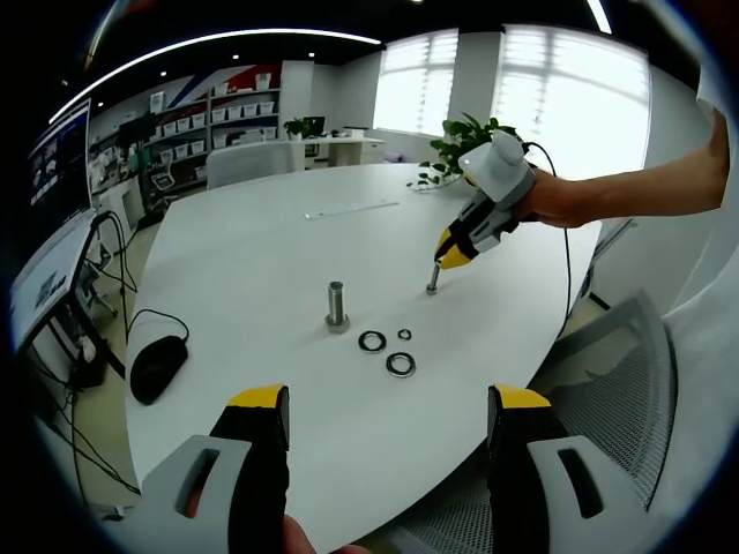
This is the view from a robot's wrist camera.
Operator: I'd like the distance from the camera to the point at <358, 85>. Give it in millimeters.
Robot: 3600 millimeters
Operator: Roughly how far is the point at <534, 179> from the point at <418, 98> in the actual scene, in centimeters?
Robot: 378.0 centimeters
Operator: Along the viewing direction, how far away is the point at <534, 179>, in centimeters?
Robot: 23.3 centimeters
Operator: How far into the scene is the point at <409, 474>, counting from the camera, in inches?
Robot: 6.9 inches
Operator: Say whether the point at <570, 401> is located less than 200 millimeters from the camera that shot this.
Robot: no
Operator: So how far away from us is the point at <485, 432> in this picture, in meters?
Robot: 0.213 meters
